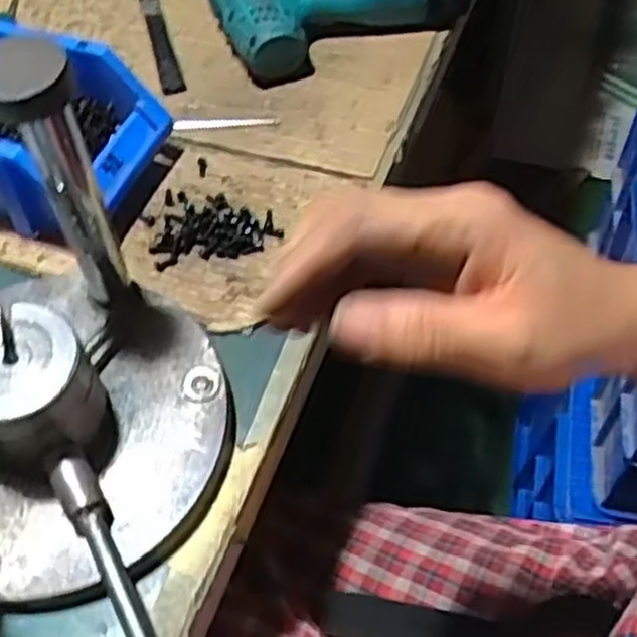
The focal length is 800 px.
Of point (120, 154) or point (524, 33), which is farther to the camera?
point (524, 33)

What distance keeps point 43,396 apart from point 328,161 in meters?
0.275

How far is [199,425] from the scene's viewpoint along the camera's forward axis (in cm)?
43.1

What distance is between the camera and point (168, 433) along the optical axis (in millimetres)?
428

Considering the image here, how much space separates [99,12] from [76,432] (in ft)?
1.286

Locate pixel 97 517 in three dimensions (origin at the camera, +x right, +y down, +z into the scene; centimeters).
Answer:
(-10.8, 9.7, 38.5)

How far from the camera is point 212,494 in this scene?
0.429 meters

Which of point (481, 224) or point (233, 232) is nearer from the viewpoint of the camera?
point (481, 224)

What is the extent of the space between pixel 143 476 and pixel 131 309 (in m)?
0.106

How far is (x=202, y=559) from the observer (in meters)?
0.405

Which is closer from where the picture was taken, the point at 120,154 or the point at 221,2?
the point at 120,154

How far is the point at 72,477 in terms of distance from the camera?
0.393m

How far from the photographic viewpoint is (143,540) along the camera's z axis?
397 mm

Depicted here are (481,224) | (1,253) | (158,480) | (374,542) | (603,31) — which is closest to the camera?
(481,224)

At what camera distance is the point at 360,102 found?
1.919ft

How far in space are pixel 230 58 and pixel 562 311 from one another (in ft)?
1.386

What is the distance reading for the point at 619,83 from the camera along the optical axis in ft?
4.642

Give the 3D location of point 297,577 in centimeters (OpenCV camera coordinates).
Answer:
(-1.5, 18.6, 56.7)

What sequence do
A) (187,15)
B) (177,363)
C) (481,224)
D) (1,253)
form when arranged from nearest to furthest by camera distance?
(481,224)
(177,363)
(1,253)
(187,15)

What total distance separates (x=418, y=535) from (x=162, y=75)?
39.5cm

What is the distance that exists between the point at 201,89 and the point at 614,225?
49.3 cm

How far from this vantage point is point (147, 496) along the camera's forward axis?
1.337 ft

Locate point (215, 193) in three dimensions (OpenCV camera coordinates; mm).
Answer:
(-71, -86, 550)
